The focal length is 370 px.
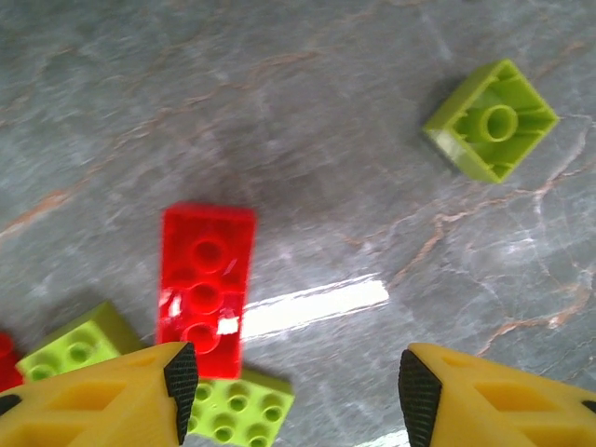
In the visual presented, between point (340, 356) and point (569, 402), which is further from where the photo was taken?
point (340, 356)

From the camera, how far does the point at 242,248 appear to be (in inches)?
5.10

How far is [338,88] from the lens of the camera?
0.14 meters

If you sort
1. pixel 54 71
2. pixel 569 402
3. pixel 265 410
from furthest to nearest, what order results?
1. pixel 265 410
2. pixel 54 71
3. pixel 569 402

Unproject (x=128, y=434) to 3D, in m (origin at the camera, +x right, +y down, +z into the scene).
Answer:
(-0.027, 0.034, 0.059)

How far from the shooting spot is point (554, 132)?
0.16m

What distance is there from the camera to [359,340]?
0.17 metres

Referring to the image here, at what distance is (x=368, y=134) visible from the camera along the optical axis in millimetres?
149

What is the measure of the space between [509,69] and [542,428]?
11.8 centimetres

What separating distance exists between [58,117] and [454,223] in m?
0.17

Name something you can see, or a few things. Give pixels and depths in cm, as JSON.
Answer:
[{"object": "long red brick", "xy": [206, 280], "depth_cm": 13.2}, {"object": "lime brick", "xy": [237, 405], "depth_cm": 15.6}]

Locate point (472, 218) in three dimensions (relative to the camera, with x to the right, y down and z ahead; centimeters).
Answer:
(8.0, -0.3, 16.2)

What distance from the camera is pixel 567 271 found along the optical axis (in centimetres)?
17.3

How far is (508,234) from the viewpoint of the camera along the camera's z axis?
16.6 cm

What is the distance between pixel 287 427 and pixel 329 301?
67 mm

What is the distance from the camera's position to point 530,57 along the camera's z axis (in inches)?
5.92

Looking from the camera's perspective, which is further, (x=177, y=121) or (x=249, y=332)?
(x=249, y=332)

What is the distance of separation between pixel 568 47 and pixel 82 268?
220mm
